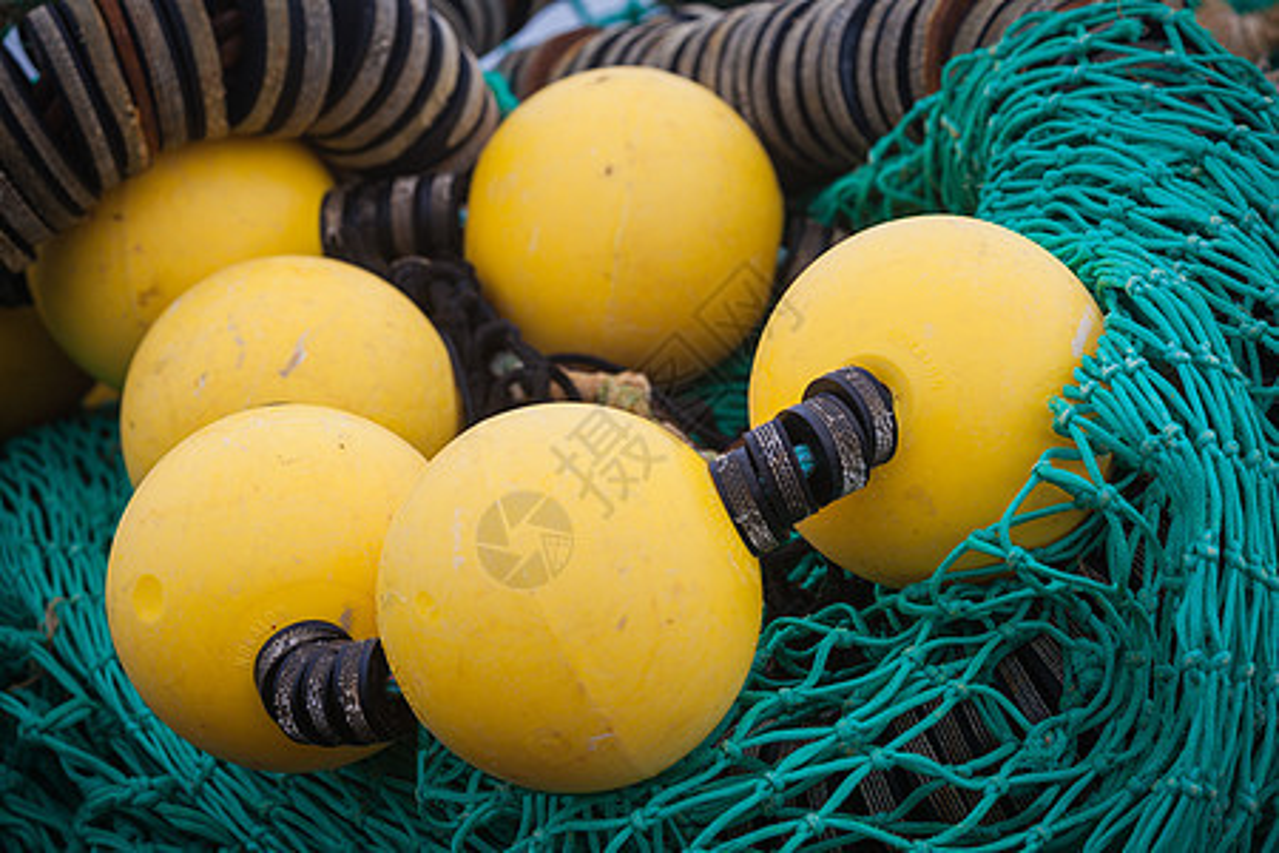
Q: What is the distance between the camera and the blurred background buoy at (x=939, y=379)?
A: ~1.067 meters
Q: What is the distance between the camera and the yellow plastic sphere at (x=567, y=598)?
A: ~0.993 meters
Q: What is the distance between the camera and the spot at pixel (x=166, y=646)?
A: ~1.086 meters
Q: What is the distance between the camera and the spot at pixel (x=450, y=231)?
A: ~1.432 meters
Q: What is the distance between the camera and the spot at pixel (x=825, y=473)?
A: ~1.042 meters
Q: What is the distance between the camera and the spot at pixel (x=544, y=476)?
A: ~1.011 meters
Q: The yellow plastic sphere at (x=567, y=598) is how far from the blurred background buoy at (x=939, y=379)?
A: ~0.241 meters
